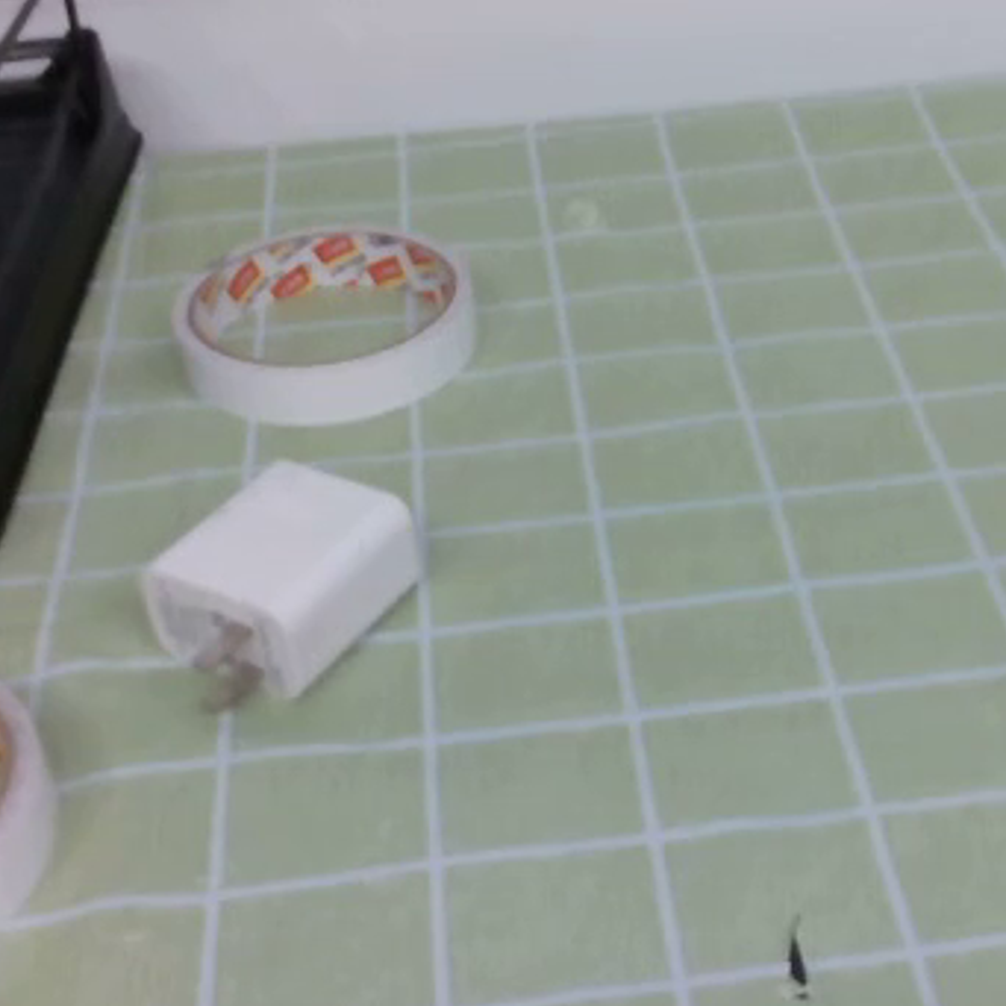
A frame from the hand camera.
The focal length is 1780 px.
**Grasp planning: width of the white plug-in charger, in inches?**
2.3 inches.

